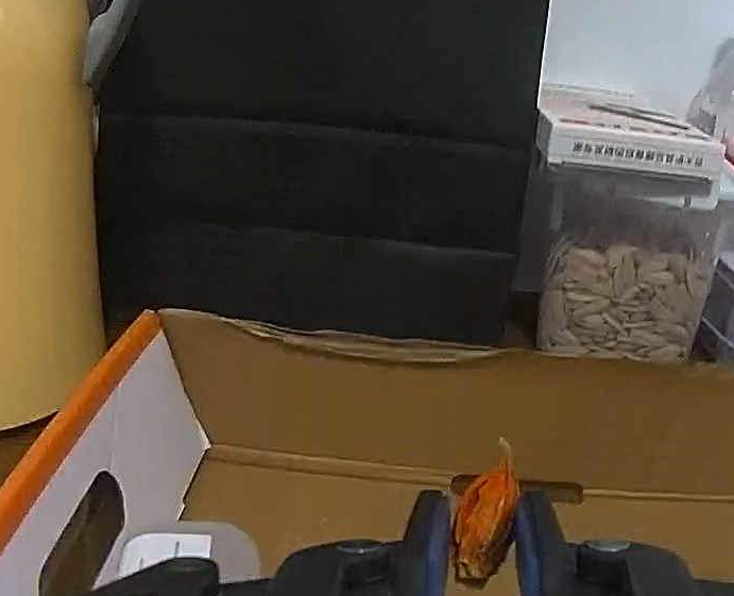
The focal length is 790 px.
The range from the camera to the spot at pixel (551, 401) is 0.325 m.
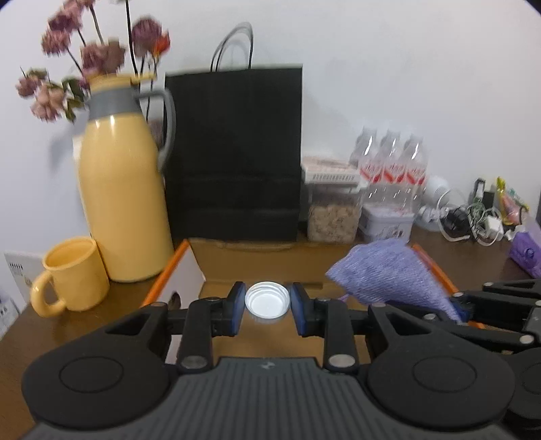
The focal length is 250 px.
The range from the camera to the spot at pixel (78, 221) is 0.592 m.
